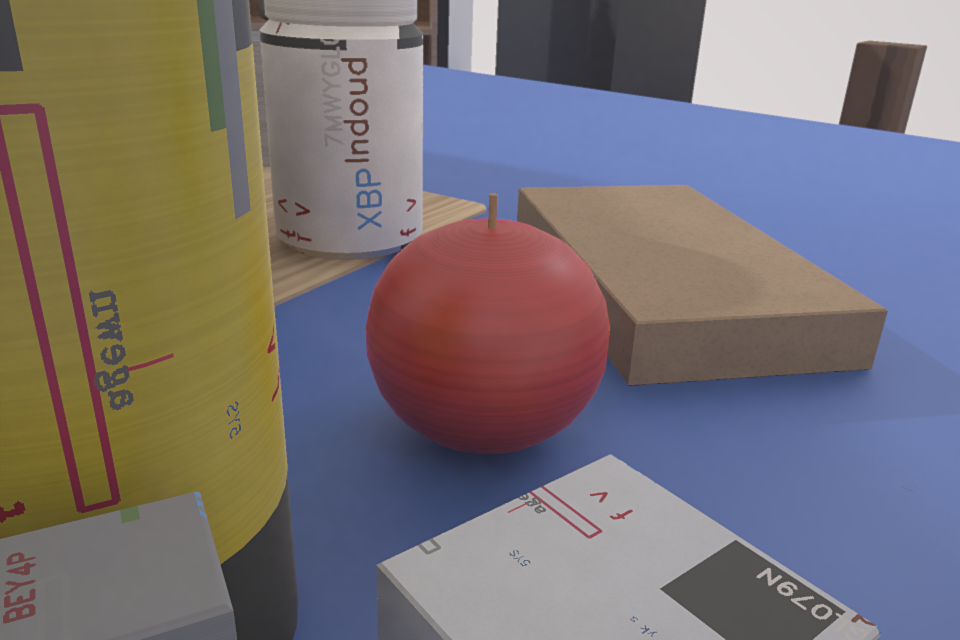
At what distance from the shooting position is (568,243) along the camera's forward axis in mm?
357

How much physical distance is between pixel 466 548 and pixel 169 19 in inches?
4.57

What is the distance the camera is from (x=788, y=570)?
16.6cm

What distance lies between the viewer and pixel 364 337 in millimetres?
322

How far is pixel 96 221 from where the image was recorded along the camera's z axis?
0.11m

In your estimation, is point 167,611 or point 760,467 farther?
point 760,467

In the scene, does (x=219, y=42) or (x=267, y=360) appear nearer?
(x=219, y=42)

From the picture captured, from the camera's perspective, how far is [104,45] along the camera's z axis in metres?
0.10

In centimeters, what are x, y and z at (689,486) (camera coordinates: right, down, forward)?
(6.4, 5.1, 23.7)

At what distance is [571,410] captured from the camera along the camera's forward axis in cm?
22.8

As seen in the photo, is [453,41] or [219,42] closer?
[219,42]

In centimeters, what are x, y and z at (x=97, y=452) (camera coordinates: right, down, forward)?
(-5.9, 2.0, 12.1)

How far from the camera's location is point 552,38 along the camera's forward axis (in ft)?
8.47

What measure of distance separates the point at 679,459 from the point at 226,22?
189mm

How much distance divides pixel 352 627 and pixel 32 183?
124 mm

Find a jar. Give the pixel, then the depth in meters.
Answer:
(344,124), 0.363 meters

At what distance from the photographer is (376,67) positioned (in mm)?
357

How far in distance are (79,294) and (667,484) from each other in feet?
0.59
